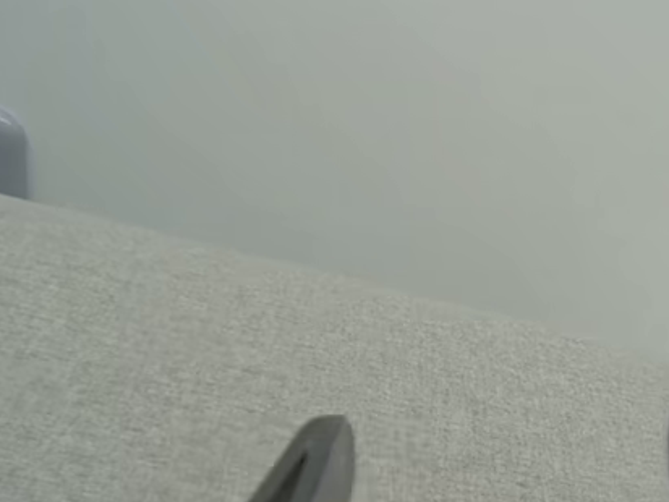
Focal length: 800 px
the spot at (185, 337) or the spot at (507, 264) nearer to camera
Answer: the spot at (185, 337)
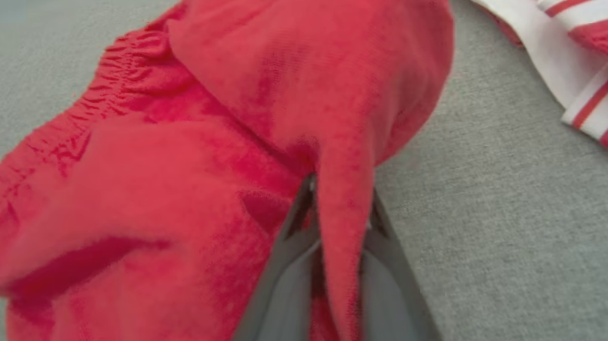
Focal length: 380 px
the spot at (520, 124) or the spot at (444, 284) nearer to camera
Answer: the spot at (444, 284)
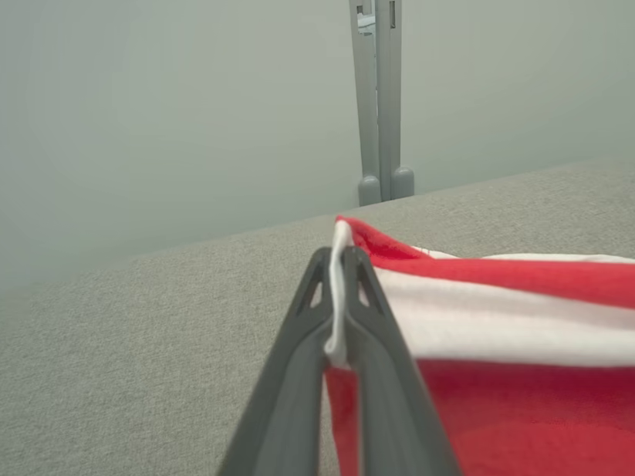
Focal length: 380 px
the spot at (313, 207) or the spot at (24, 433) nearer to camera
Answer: the spot at (24, 433)
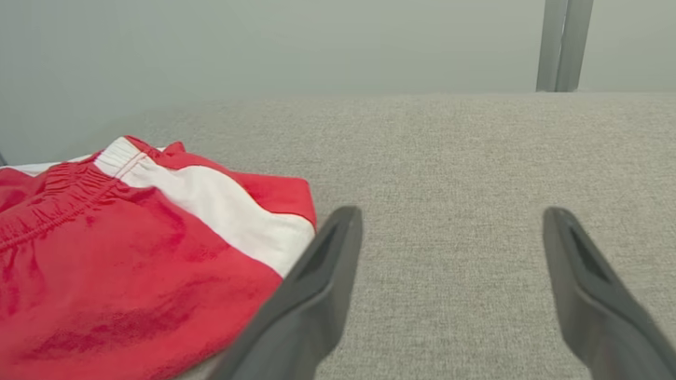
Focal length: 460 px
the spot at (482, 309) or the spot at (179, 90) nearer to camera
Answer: the spot at (482, 309)
